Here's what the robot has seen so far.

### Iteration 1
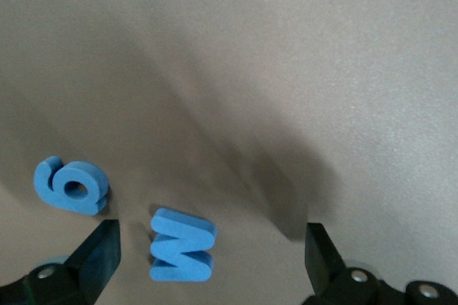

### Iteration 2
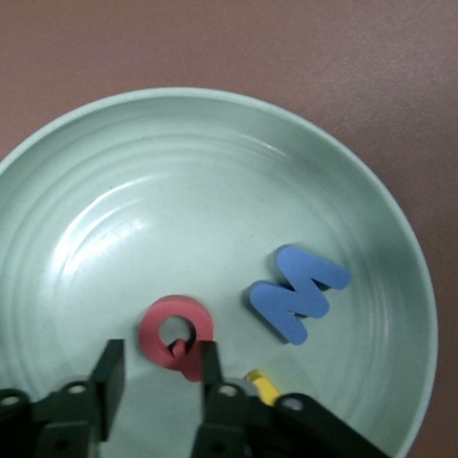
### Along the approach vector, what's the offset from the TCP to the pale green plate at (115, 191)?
0.7 centimetres

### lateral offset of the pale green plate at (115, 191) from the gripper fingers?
2.0 centimetres to the left

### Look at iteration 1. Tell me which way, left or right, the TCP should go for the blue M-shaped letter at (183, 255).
left

